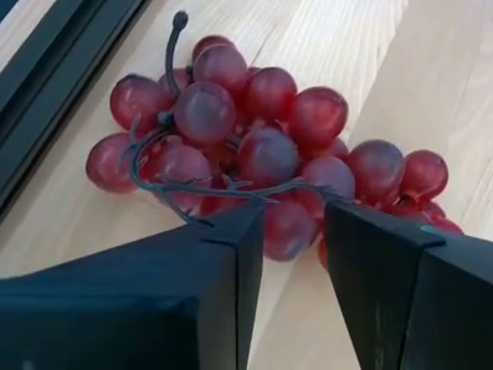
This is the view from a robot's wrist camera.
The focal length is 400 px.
1. What does the grape near [204, 109] measure across? Tell me briefly.
Around 1.9 cm across.
